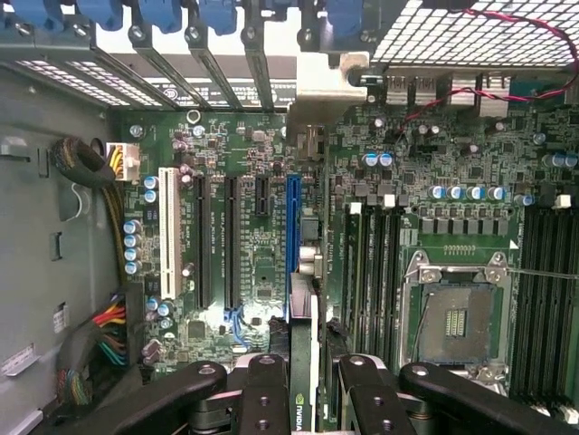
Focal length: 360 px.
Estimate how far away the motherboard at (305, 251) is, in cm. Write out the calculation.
Physical span ≈ 29.2 cm
Edge pixels: (127, 250), (556, 253)
Apparent span = √((556 - 127)² + (253 - 250)²) = 429 px
Depth = focal length × physical span / apparent span = 360 × 29.2 / 429 = 24.5 cm
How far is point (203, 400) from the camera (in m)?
0.094
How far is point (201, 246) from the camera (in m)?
0.242
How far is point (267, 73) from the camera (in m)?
0.160
